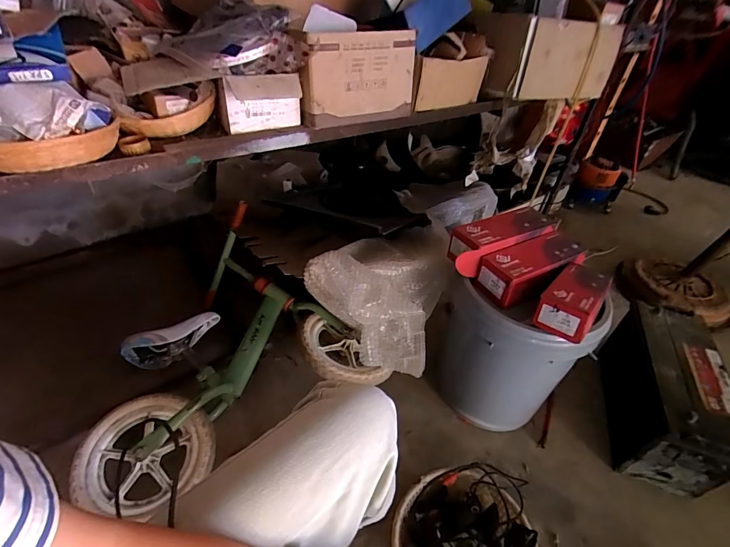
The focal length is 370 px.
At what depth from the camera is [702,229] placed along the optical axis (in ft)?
5.538

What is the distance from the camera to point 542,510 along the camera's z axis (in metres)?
0.786

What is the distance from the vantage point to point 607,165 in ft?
5.509

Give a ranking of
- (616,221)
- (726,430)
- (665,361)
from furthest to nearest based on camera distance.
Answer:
1. (616,221)
2. (665,361)
3. (726,430)

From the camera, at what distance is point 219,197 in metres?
1.297

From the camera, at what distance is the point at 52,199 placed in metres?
1.181

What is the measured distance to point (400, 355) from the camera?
879 millimetres

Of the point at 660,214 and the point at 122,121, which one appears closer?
the point at 122,121

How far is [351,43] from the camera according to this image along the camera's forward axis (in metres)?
0.693

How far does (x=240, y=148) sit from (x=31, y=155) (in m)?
0.292

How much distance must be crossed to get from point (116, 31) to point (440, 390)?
1078 millimetres

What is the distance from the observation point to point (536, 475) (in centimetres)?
84.3

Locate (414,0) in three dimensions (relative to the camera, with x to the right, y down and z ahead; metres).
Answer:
(0.111, -0.616, 0.842)

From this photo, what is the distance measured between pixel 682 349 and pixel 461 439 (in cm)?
56.0

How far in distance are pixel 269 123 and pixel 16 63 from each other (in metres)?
0.377

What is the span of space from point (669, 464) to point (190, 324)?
43.69 inches

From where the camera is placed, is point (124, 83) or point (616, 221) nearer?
point (124, 83)

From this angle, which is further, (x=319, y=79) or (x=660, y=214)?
(x=660, y=214)

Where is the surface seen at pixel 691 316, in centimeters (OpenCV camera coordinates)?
(84.4, 11.2, 96.8)

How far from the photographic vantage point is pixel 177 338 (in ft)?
2.970

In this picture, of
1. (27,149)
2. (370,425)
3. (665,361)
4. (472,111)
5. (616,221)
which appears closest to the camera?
(370,425)

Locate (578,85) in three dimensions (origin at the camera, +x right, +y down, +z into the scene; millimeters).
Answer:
(585, -517, 1028)

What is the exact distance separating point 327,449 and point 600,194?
1.788 metres
